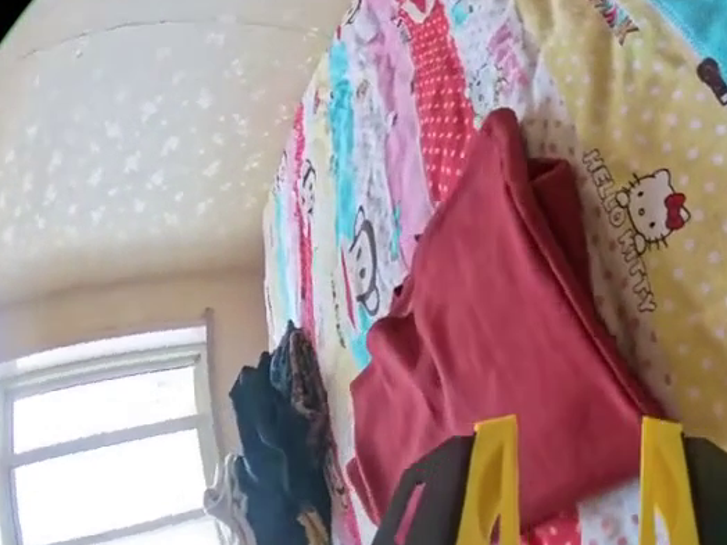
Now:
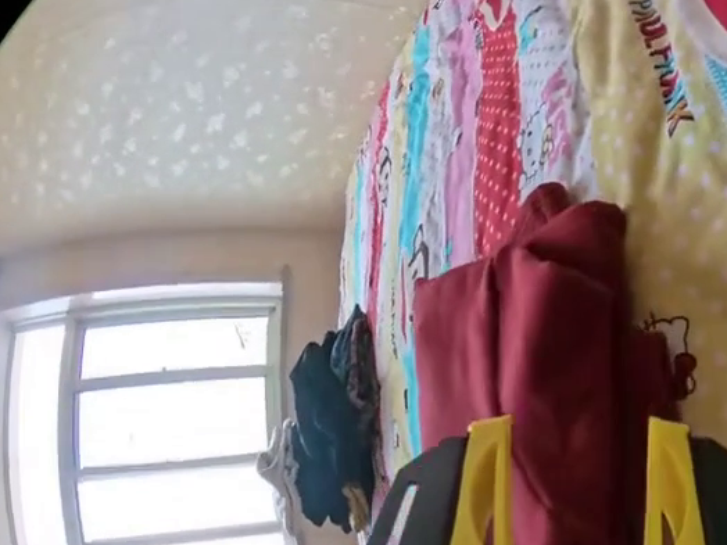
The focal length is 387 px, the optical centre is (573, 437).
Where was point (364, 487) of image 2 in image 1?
[319, 509]
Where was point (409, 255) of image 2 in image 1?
[350, 240]
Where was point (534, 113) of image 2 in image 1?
[480, 67]
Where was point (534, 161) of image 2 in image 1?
[488, 102]
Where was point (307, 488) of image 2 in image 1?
[259, 522]
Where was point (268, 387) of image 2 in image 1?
[202, 437]
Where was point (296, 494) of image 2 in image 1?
[249, 529]
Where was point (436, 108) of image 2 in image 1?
[362, 106]
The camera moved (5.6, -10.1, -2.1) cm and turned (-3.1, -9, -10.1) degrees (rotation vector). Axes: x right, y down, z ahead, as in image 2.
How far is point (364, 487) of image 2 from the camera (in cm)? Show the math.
Match in image 1: (319, 509)
Lens distortion: too large to triangulate
Depth ≈ 95.6 cm
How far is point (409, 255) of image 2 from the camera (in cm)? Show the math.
Match in image 1: (350, 240)
Lens distortion: too large to triangulate
Depth ≈ 58.8 cm
